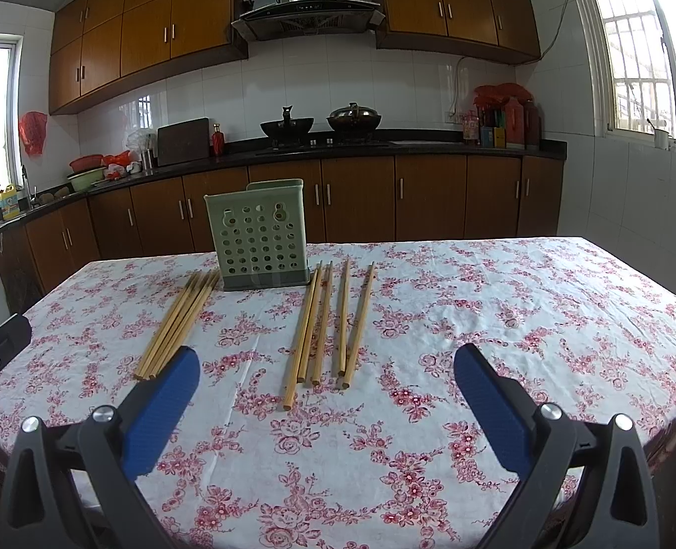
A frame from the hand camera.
From where this photo was taken, how far away is pixel <77, 194>? Round it.
=> 1.3 m.
How much further away from here is pixel <153, 229> than pixel <428, 449>? Round it.
=> 1.4 m.
How much distance separates the camera from pixel <332, 220>? Round it.
=> 1.6 m.
